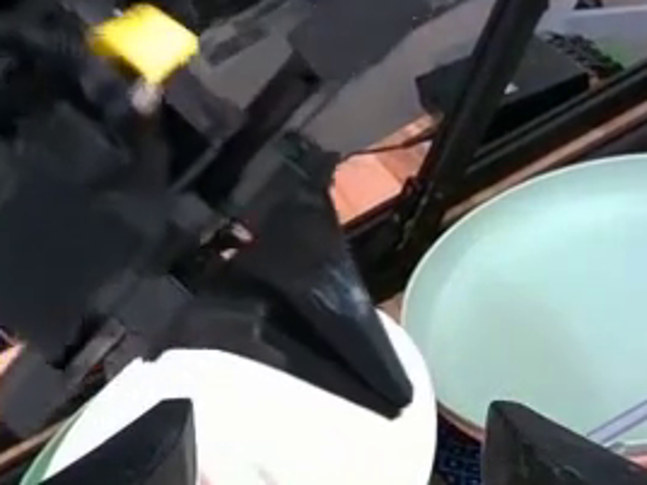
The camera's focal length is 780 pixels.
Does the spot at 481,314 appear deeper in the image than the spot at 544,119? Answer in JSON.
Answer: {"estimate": false}
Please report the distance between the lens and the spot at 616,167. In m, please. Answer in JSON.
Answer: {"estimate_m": 0.442}
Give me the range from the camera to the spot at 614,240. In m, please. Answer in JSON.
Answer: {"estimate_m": 0.431}
